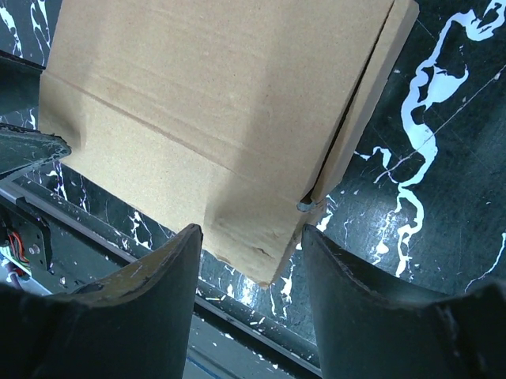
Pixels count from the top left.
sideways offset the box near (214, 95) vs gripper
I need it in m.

My estimate is 0.017 metres to the left.

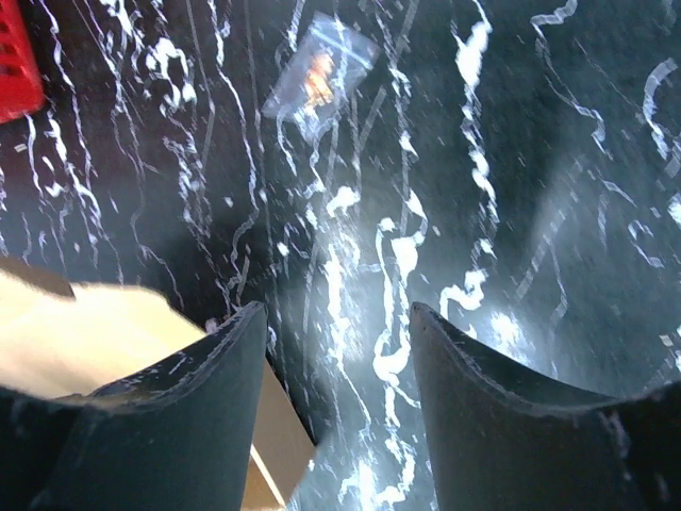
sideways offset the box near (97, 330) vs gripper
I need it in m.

My estimate is 0.127 metres to the left.

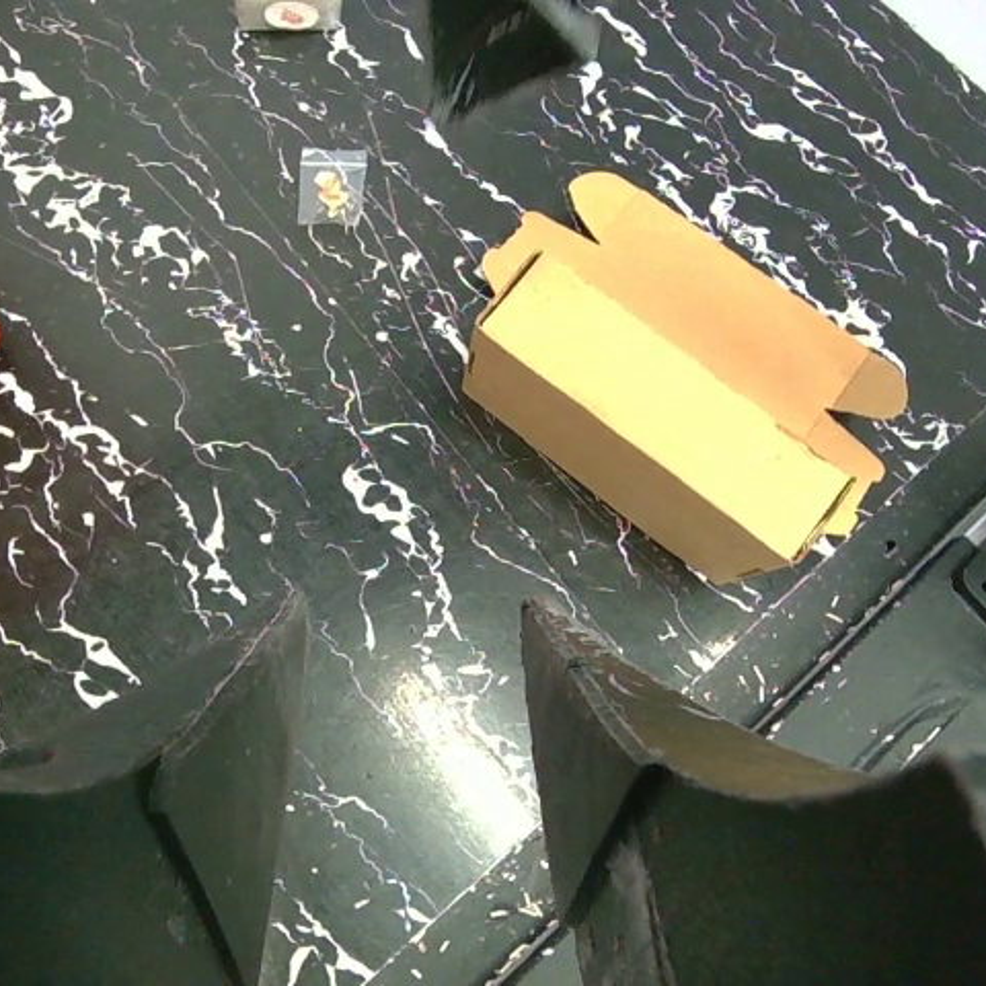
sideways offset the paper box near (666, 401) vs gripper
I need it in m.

My estimate is 0.112 metres to the right.

